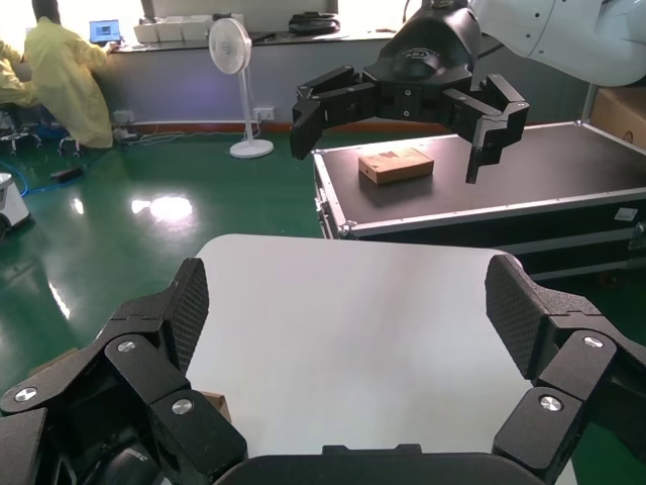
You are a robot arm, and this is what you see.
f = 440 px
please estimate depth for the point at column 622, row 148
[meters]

~1.761 meters

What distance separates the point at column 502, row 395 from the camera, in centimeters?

~55.9 centimeters

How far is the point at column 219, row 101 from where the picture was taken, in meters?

~3.417 meters

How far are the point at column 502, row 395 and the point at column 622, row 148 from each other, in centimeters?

~164.6 centimeters

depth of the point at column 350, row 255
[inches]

~32.5 inches

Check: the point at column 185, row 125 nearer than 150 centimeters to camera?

No

